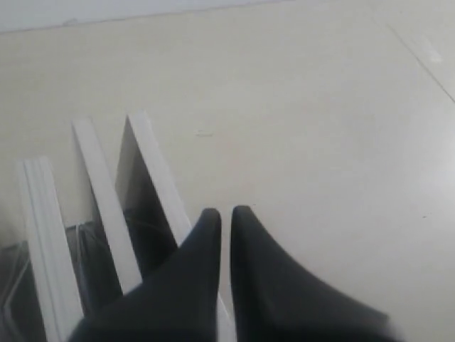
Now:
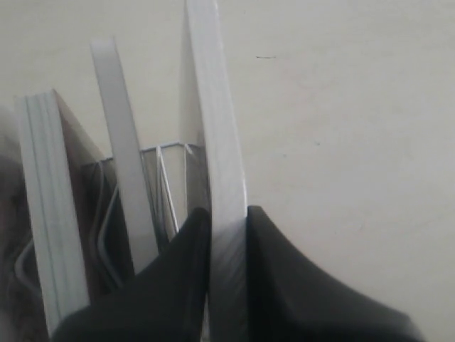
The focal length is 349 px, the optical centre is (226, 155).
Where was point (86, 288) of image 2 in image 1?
[82, 310]
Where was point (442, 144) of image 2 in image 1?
[355, 197]
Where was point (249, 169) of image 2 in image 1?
hidden
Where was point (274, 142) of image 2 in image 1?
[219, 203]
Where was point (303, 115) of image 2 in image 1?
[242, 179]
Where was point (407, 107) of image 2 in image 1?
[324, 169]
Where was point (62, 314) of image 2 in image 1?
[62, 333]
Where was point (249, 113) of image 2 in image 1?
[196, 179]
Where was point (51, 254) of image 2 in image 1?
[50, 284]
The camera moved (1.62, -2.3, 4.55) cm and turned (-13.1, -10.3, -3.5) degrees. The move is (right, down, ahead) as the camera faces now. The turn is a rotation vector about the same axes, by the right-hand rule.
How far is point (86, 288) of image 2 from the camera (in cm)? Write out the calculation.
In image 1: (82, 310)
Lens distortion: small
Without the rotation = (82, 310) rotated by (13.1, 10.3, 3.5) degrees = (152, 210)
Shift in y = 210 - 288 = -78 px
Pixels from centre = 210 - 155 = 55 px
Depth = (focal length * move down - pixels from centre * move ahead) / shift = (349 * (-2.3) - 55 * 4.55) / (-78) = (-802.7 - 250.25) / (-78) = -1052.95 / (-78) = 13.5 cm
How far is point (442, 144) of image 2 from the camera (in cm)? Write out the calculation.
In image 1: (355, 197)
Lens distortion: small
Without the rotation = (355, 197) rotated by (13.1, 10.3, 3.5) degrees = (431, 127)
Shift in y = 127 - 144 = -17 px
Pixels from centre = 127 - 155 = -28 px
Depth = (focal length * move down - pixels from centre * move ahead) / shift = (349 * (-2.3) - (-28) * 4.55) / (-17) = (-802.7 - (-127.4)) / (-17) = -675.3 / (-17) = 39.7 cm
